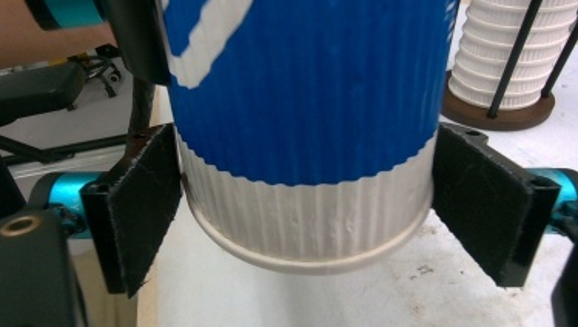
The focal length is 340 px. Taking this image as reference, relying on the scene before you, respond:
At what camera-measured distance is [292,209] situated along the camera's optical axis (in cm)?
8.0

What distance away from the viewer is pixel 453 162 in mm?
96

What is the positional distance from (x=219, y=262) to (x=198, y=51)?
0.566 ft

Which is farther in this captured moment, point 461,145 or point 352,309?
point 352,309

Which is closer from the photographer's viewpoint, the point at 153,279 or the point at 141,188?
the point at 141,188

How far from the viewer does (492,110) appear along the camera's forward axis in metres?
0.298

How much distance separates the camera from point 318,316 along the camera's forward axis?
0.189 metres

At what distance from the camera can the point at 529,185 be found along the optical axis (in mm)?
73

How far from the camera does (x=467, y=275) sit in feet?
0.665

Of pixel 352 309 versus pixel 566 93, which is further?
pixel 566 93

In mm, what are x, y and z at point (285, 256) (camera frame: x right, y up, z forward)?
(-1, -27, 97)

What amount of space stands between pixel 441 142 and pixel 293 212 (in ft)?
0.174

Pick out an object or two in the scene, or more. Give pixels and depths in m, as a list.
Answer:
- cup (312, 76): 0.073 m

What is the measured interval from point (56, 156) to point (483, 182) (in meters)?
1.607

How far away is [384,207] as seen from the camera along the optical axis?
0.084 meters

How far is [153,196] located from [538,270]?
0.729 feet

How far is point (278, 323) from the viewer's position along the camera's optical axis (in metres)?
0.188

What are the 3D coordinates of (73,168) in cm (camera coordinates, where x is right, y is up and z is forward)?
(-85.3, -2.2, 128.4)
